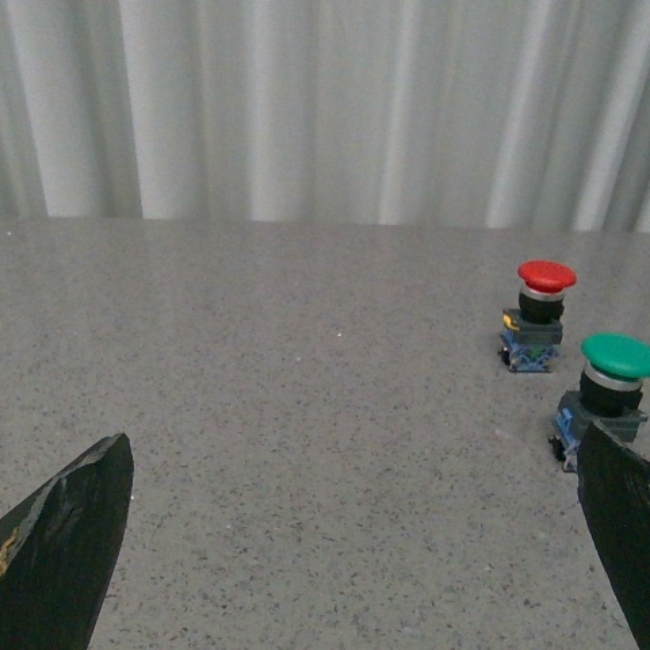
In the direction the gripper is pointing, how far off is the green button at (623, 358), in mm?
154
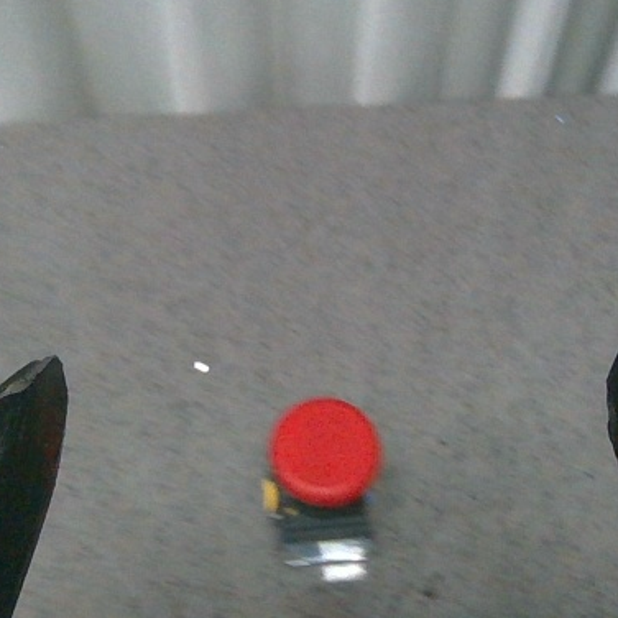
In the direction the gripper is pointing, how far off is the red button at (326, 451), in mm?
78
